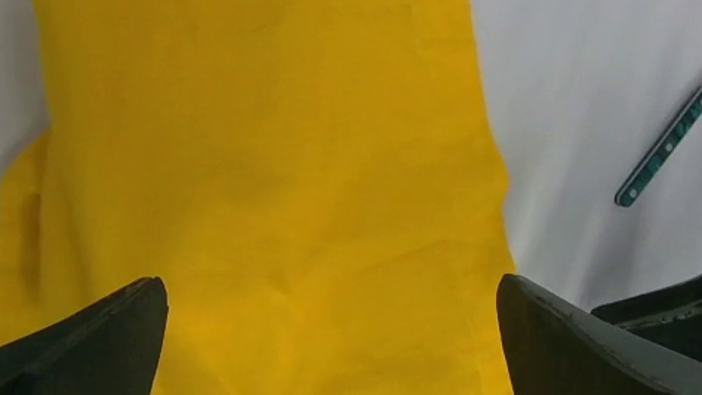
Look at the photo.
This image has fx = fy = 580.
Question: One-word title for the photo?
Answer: Cloth

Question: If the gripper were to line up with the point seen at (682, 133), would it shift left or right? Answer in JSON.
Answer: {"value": "right"}

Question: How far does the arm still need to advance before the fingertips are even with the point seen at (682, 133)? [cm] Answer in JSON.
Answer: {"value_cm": 24.8}

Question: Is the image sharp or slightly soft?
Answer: Slightly soft

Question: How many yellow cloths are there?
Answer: Just one

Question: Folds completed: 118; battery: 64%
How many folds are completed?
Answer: 118 folds are completed.

